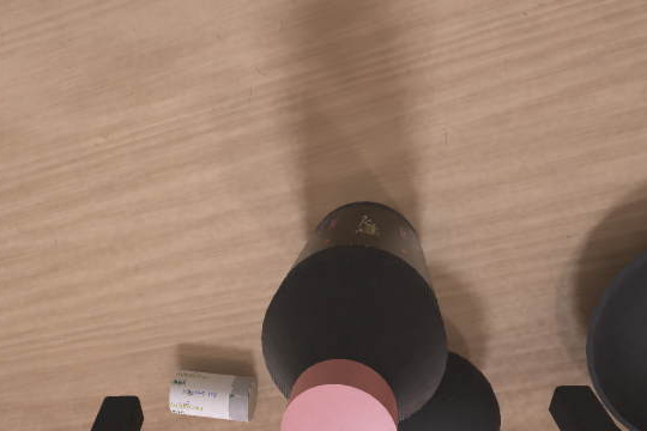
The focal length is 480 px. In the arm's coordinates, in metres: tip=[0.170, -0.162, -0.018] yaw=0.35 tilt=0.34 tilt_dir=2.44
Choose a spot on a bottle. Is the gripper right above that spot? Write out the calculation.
Bottle: pixel (356, 325)
Spot straight below the gripper: (348, 389)
Gap right in the picture ≈ 0.001 m
Gap up in the picture ≈ 0.005 m
Picture right, in the arm's axes = (cos(yaw), sin(yaw)) = (cos(0.35), sin(0.35)) = (0.939, 0.343)
Picture up, in the arm's axes = (-sin(yaw), cos(yaw)) = (-0.343, 0.939)
Move = gap right · picture right + gap up · picture up = 0.001 · (0.939, 0.343) + 0.005 · (-0.343, 0.939) = (-0.001, 0.005) m
Goal = tip + move = (0.170, -0.162) + (-0.001, 0.005) = (0.169, -0.157) m
Length of the move = √((-0.001)² + 0.005²) = 0.005 m
Lined up (within 0.02 m)? 0.005 < 0.02, so yes
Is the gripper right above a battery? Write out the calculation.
Battery: pixel (213, 395)
Spot straight below the gripper: (348, 389)
Gap right in the picture ≈ -0.092 m
Gap up in the picture ≈ -0.097 m
Picture right, in the arm's axes = (cos(yaw), sin(yaw)) = (cos(0.35), sin(0.35)) = (0.939, 0.343)
Picture up, in the arm's axes = (-sin(yaw), cos(yaw)) = (-0.343, 0.939)
Move = gap right · picture right + gap up · picture up = -0.092 · (0.939, 0.343) + (-0.097) · (-0.343, 0.939) = (-0.053, -0.123) m
Goal = tip + move = (0.170, -0.162) + (-0.053, -0.123) = (0.117, -0.285) m
Length of the move = √((-0.053)² + (-0.123)²) = 0.134 m
Lined up (within 0.02 m)? 0.134 ≥ 0.02, so no
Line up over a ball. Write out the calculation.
Ball: pixel (458, 402)
Spot straight below the gripper: (348, 389)
Gap right in the picture ≈ 0.044 m
Gap up in the picture ≈ -0.069 m
Picture right, in the arm's axes = (cos(yaw), sin(yaw)) = (cos(0.35), sin(0.35)) = (0.939, 0.343)
Picture up, in the arm's axes = (-sin(yaw), cos(yaw)) = (-0.343, 0.939)
Move = gap right · picture right + gap up · picture up = 0.044 · (0.939, 0.343) + (-0.069) · (-0.343, 0.939) = (0.065, -0.050) m
Goal = tip + move = (0.170, -0.162) + (0.065, -0.050) = (0.235, -0.212) m
Length of the move = √(0.065² + (-0.050)²) = 0.082 m
Lined up before the move (within 0.02 m)? 0.082 ≥ 0.02, so no
